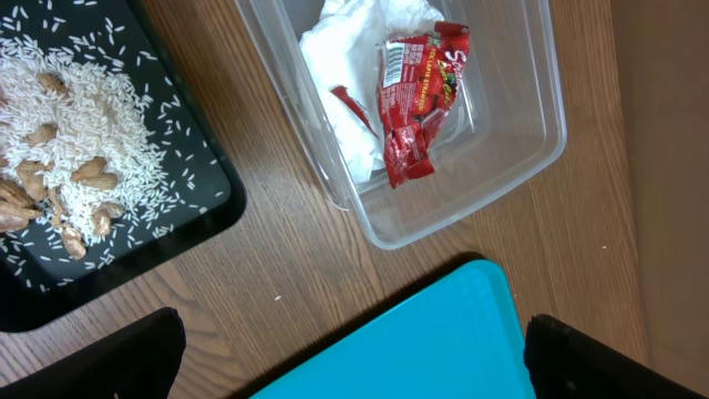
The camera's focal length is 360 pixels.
Find the left/right offset of the black tray located at (30,308) relative to the tips of the gripper. Measure in m. left: 0.243
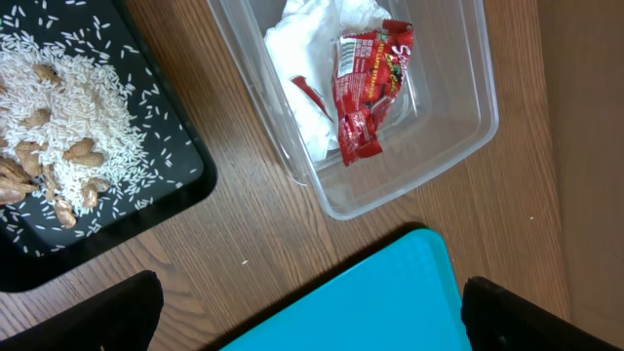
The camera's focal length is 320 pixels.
Find the left/right offset of the black tray located at (59,250) relative to the tips of the gripper. Measure in m. left: 0.222
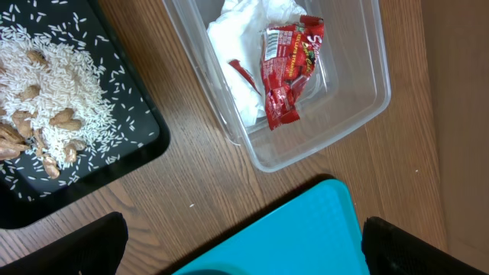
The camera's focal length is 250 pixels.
Find the left/right offset of the small red snack wrapper located at (293,41) relative to the tips of the gripper. Measure in m. right: 0.051
